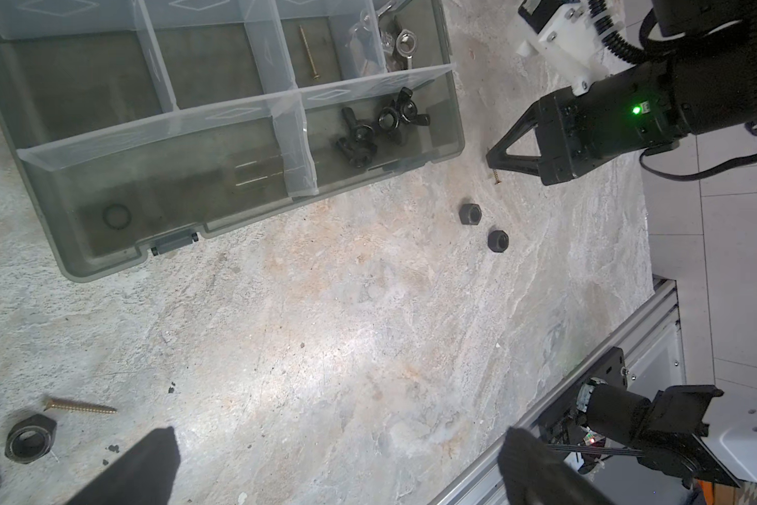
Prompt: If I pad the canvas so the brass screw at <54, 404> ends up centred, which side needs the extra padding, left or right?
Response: left

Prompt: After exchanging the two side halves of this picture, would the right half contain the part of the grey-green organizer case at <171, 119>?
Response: yes

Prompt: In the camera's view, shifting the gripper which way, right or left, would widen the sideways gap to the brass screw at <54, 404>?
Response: right

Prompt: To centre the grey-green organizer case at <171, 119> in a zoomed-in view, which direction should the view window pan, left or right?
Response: left

